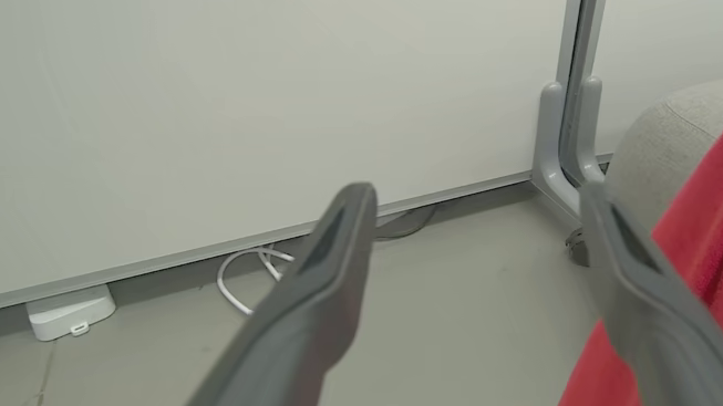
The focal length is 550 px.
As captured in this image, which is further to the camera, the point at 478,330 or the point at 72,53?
the point at 478,330

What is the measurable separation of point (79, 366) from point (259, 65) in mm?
426

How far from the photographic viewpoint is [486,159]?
2.805 feet

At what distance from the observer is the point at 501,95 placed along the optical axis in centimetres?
79.6

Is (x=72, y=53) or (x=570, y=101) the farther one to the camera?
(x=570, y=101)

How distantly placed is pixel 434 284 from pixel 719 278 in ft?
2.186

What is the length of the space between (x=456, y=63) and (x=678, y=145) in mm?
343

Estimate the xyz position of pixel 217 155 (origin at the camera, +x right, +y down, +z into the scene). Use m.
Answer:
(-0.173, -0.061, 0.729)

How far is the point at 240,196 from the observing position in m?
0.771

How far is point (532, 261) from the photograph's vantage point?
828mm

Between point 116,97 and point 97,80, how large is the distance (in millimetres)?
26

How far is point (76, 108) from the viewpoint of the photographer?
2.152 ft

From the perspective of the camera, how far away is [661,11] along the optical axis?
784mm

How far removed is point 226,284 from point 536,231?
0.486 m

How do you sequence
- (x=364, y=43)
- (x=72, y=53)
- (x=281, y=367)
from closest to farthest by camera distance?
(x=281, y=367)
(x=72, y=53)
(x=364, y=43)

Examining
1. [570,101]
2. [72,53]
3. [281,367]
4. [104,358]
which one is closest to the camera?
[281,367]

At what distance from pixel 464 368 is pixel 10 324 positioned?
59.7 centimetres

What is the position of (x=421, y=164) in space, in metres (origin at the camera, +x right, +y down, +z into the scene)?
(0.091, -0.058, 0.824)

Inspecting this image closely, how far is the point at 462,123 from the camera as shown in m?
0.803

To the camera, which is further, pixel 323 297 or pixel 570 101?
pixel 570 101

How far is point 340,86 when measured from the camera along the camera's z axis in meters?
0.719

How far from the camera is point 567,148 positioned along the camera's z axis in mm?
906

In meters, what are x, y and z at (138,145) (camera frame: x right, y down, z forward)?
(-0.251, -0.069, 0.697)
